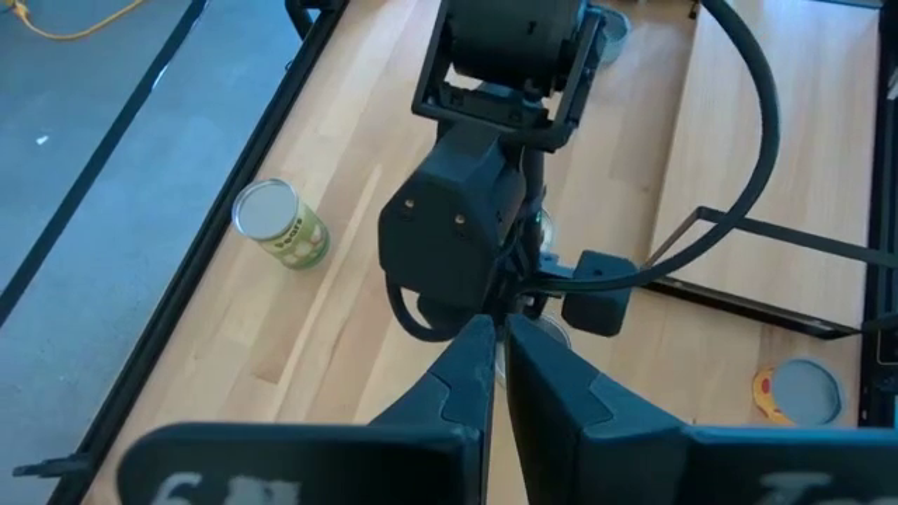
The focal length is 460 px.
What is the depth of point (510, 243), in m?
0.266
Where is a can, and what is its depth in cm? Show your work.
Position in the image: (275, 219)
Endpoints: (244, 188), (318, 262)
Size in the image = √((318 − 244)² + (262 − 188)²) = 105 px
True size ≈ 11.3 cm
Depth = focal length × true size / size in the image = 460 × 11.3 / 105 = 49.5 cm
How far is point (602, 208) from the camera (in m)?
0.530
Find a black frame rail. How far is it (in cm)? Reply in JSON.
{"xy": [73, 469], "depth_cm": 45.2}
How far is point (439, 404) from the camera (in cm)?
6.4
